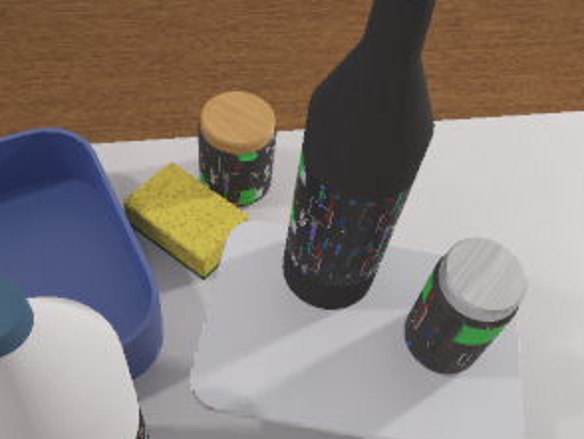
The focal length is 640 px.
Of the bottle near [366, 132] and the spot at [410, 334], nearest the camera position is the bottle near [366, 132].
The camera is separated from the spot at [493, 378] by 49.1 cm.
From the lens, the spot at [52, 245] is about 62.9 cm away.
